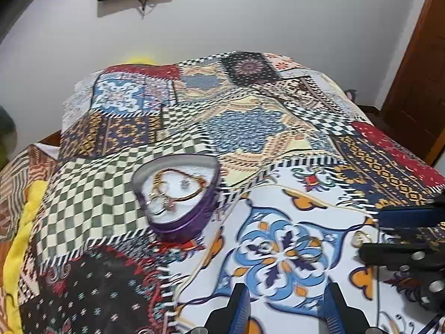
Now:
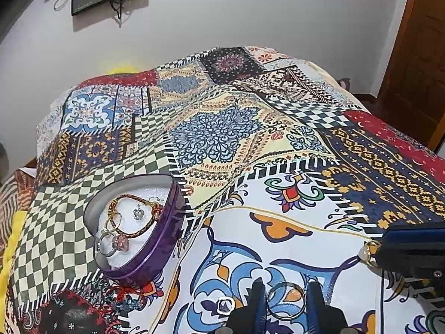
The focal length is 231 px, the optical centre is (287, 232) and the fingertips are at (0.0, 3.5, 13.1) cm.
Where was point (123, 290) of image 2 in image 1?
[165, 245]
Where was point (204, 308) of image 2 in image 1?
[249, 249]
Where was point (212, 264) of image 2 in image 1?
[254, 221]
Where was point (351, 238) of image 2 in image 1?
[355, 213]
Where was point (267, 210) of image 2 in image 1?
[294, 189]
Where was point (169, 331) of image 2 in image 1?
[215, 271]
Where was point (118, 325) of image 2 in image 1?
[158, 274]
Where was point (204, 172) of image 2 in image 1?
[237, 160]
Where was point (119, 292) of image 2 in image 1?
[161, 247]
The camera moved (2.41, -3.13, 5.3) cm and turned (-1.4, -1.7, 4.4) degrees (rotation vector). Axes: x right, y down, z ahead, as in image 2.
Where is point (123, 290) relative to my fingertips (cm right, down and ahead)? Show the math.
Same point in image 1: (165, 245)
Lens distortion: too large to triangulate
Depth by eye ≈ 15.1 cm
Right of the camera ≈ -13.6 cm
Down from the camera ≈ 4.8 cm
Offset = (right, down, depth) − fingertips = (-13.6, 4.8, 15.1) − (0.0, 3.5, 13.1) = (-13.6, 1.3, 2.0) cm
Would the fingertips close on that exact spot? no
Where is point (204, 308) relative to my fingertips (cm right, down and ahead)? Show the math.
Same point in image 1: (249, 249)
Lens distortion: too large to triangulate
Depth by eye ≈ 11.9 cm
Right of the camera ≈ -4.7 cm
Down from the camera ≈ 4.3 cm
Offset = (right, down, depth) − fingertips = (-4.7, 4.3, 11.9) − (0.0, 3.5, 13.1) = (-4.7, 0.8, -1.2) cm
Would the fingertips close on that exact spot? maybe
